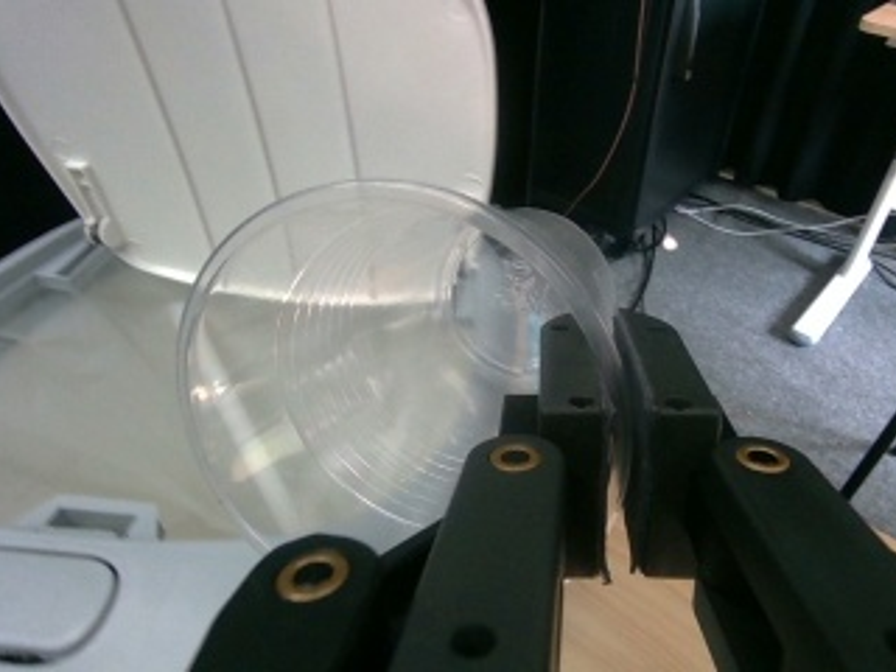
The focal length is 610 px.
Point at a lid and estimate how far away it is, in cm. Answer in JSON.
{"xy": [194, 107], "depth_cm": 20.7}
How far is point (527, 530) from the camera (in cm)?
6.1
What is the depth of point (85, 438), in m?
0.25
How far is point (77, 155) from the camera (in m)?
0.22
